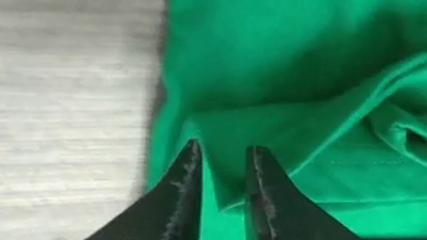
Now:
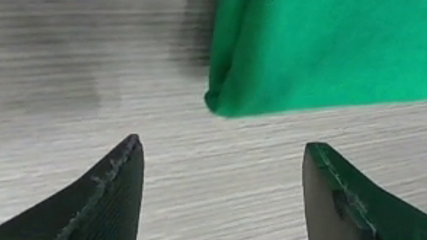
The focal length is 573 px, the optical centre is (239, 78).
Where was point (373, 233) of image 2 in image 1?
on the gripper
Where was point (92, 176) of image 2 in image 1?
on the gripper
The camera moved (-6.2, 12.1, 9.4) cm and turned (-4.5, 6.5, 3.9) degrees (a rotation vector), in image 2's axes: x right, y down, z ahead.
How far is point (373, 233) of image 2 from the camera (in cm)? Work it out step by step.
Same point in image 1: it moves with the camera, so can't triangulate
Estimated depth ≈ 8.4 cm
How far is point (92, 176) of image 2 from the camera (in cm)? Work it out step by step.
Same point in image 1: it moves with the camera, so can't triangulate
Estimated depth ≈ 11.2 cm
